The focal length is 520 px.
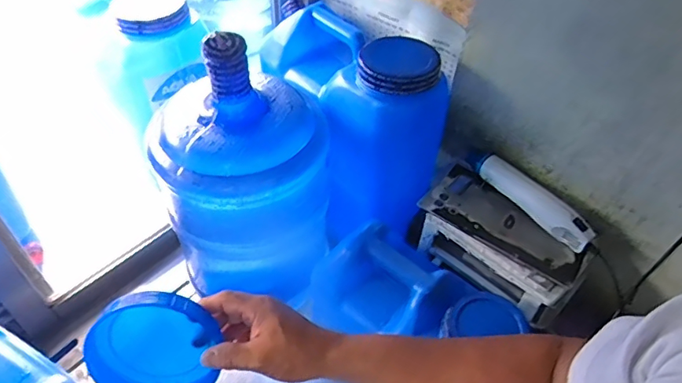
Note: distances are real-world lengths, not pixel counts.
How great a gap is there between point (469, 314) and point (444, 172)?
1.047ft

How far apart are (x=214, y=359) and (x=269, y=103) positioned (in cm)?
38.9

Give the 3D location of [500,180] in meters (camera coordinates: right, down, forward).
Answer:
(0.254, -0.018, 0.823)

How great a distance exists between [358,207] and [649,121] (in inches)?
17.56

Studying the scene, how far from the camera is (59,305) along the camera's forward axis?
0.92m

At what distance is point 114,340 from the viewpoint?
50.7 cm

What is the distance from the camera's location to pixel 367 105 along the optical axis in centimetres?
77.6

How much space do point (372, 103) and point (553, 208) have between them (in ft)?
1.02

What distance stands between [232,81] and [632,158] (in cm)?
53.9

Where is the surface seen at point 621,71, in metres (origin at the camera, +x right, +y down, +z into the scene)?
(0.374, -0.160, 0.689)

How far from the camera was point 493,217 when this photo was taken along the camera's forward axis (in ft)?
2.63

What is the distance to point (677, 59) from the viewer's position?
24.43 inches

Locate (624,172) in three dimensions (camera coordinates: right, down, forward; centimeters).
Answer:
(38.7, -2.6, 70.6)

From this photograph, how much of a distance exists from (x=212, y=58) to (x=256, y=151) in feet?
0.44

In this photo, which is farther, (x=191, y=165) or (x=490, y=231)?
(x=490, y=231)

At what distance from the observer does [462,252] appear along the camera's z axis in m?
0.80

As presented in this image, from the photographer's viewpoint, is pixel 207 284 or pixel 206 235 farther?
pixel 207 284

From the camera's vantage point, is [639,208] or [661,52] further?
[639,208]

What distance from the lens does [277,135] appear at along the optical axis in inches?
28.32

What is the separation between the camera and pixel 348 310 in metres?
0.77

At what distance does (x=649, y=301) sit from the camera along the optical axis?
791mm

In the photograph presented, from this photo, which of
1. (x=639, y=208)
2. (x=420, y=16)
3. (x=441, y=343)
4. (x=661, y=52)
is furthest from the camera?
(x=420, y=16)

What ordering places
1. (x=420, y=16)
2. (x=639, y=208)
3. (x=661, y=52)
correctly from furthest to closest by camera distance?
(x=420, y=16), (x=639, y=208), (x=661, y=52)
